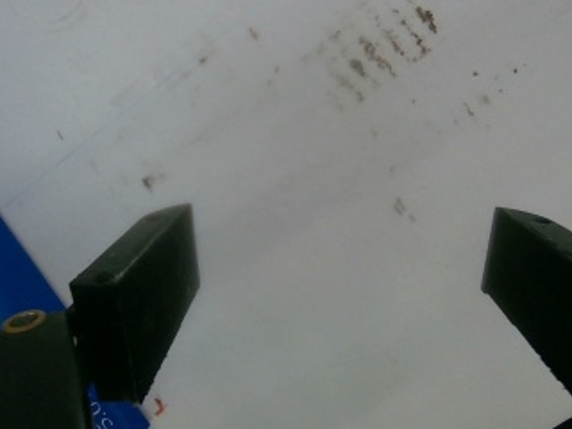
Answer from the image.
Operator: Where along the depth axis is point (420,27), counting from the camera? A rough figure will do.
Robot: ~0.21 m
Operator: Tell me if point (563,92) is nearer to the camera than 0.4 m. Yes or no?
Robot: yes
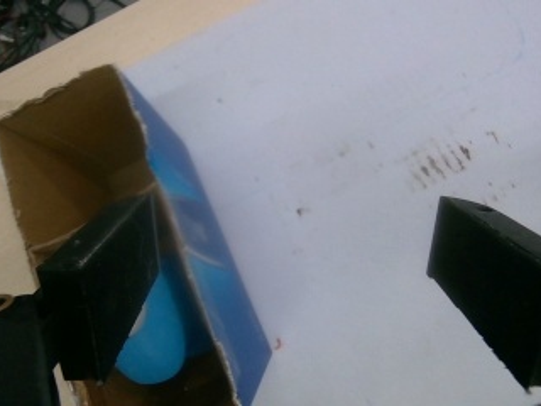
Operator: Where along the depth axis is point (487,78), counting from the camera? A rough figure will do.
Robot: ~0.39 m
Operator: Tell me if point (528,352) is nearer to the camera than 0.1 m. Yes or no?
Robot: yes
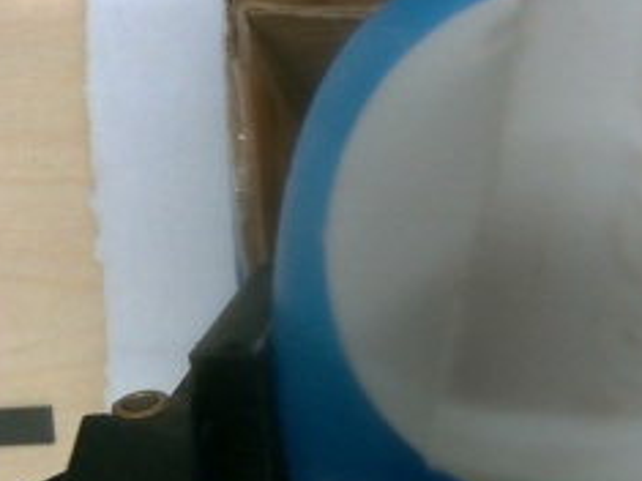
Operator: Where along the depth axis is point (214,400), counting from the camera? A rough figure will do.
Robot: ~0.08 m
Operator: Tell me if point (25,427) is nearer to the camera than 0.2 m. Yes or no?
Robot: no
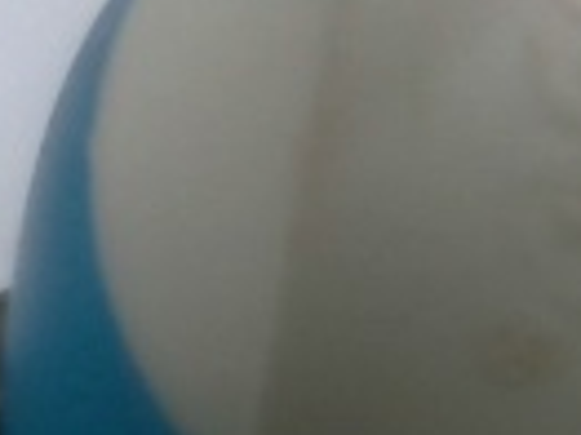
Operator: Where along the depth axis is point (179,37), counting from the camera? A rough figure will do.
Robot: ~0.07 m
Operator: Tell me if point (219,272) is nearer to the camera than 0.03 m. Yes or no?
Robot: no
